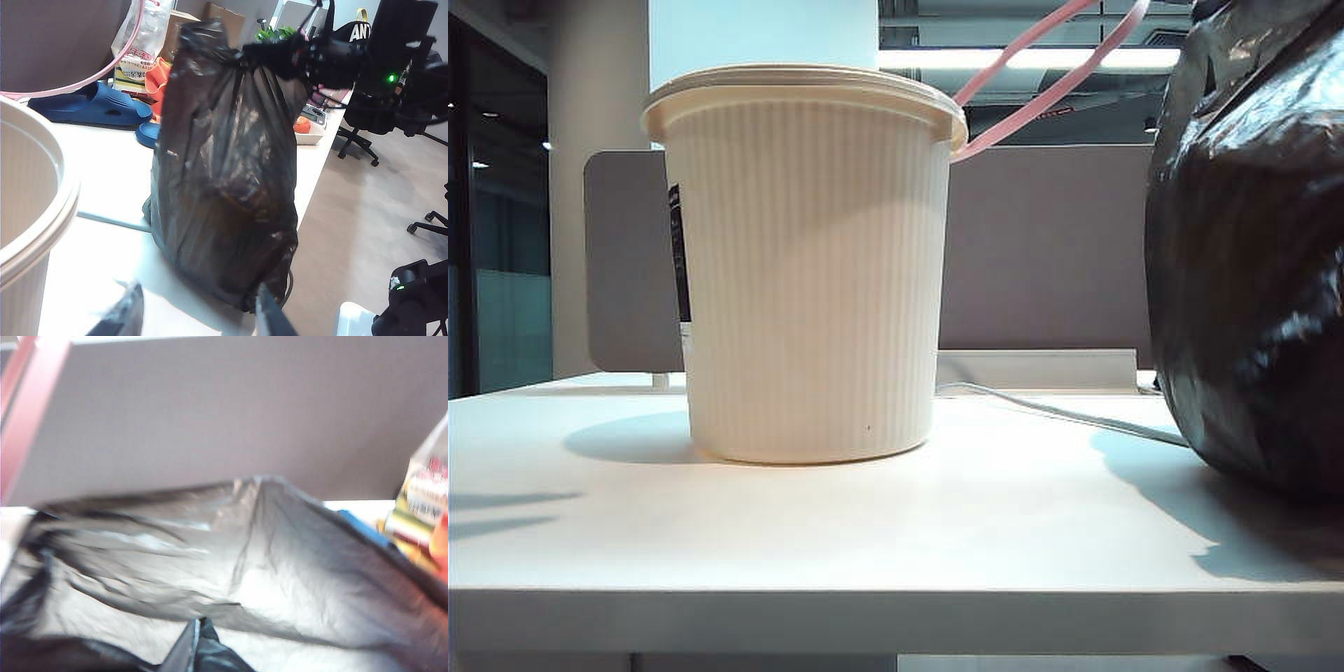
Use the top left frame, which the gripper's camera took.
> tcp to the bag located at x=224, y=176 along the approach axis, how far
Depth-wise, along the approach, the bag located at x=224, y=176 lies in front of the fingers by 263 millimeters.
